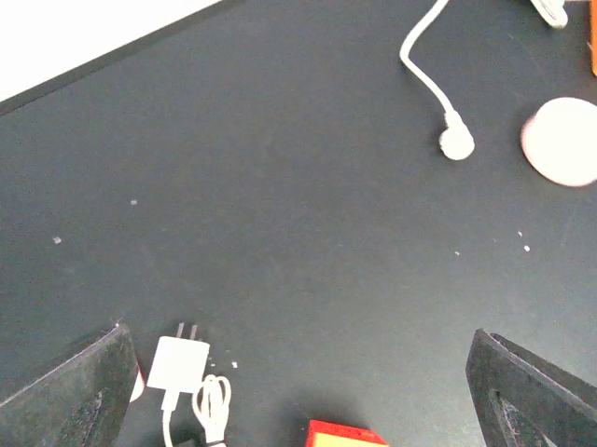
### teleop check: sideways distance from claw to the white plug at 457,143? Answer in a sentence.
In the left-right direction, the white plug at 457,143 is displaced from the claw by 174 millimetres right.

### How far forward along the tool axis does the white plug at 457,143 sit relative to the gripper's fingertips? Answer in a sentence.
Moving straight along its axis, the tool tip reaches the level of the white plug at 457,143 after 343 millimetres.

